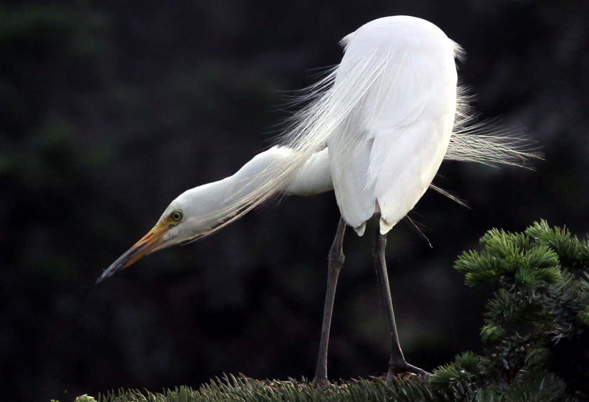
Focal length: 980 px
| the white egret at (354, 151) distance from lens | 77.6cm. |
